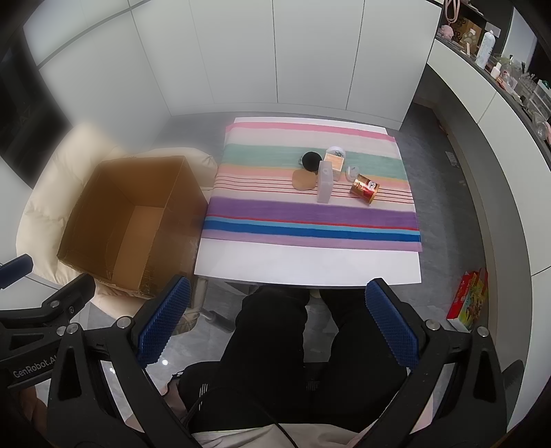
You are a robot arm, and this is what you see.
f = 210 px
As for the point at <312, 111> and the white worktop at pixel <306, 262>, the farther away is the point at <312, 111>.
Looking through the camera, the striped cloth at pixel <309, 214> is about 510 millimeters away.
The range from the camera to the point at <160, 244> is 323 millimeters.
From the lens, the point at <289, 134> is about 634 millimeters away.
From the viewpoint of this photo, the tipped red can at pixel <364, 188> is 482 millimeters away.
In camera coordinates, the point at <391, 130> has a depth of 1288 millimeters.
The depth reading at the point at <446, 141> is 1260 millimeters.
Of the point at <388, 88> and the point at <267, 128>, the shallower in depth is the point at <267, 128>.
